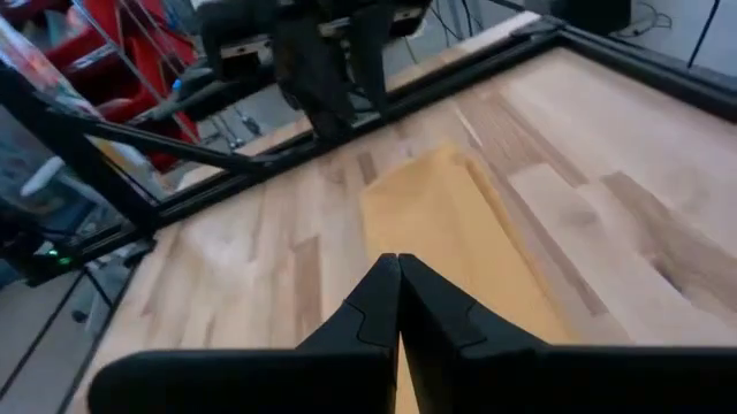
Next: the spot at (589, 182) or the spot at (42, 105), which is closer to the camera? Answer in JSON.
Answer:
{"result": "spot at (589, 182)"}
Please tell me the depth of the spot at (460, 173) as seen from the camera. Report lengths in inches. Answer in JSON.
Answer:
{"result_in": 16.8}
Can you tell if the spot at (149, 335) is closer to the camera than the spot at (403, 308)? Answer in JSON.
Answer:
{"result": false}
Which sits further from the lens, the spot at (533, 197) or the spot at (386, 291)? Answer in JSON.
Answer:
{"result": "spot at (533, 197)"}
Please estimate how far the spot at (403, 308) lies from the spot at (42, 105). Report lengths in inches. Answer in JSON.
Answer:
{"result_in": 24.6}
